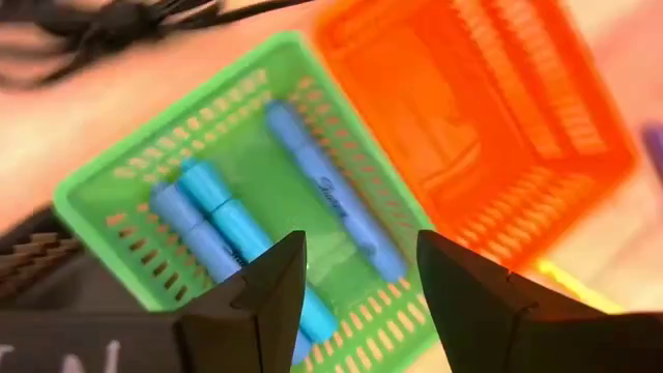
Operator: Suppose the image is cut down the middle and the two halves trade places. Would the part of the orange bin @ <466, 74> then sit in the right-hand half? Format: JSON
Robot: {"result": "no"}
Operator: Is there more horizontal room between the orange bin @ <466, 74> and the left edge of the photo than between it and the right edge? Format: JSON
Robot: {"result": "yes"}
